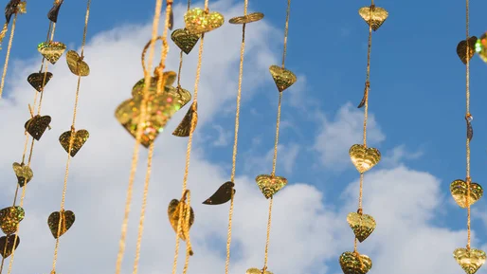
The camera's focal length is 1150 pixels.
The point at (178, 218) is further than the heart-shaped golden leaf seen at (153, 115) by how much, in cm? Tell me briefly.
Around 14.7 cm, I think.
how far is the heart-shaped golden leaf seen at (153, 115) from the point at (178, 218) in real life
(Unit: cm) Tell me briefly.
My estimate is 16.5 cm.
